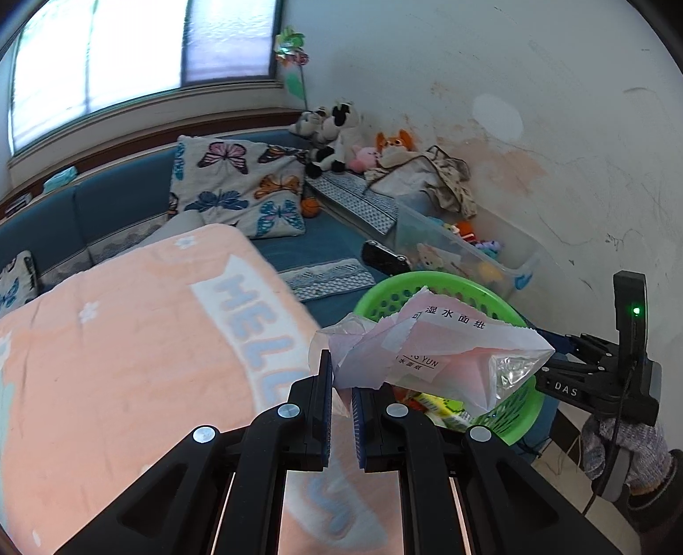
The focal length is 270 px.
Is the spot at (550, 267) located more distant from the camera compared to the spot at (215, 133)? (Y/N)
N
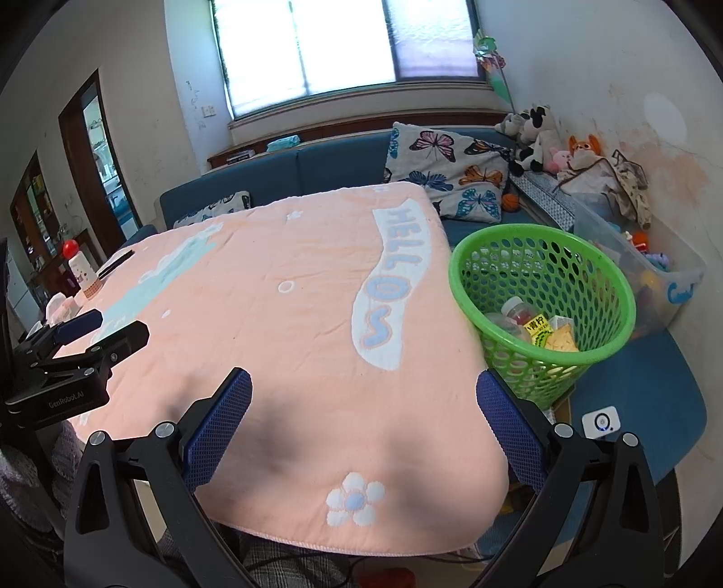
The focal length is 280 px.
Is the spot at (170, 93) located more distant from the camera compared to the spot at (415, 428)? (Y/N)
Y
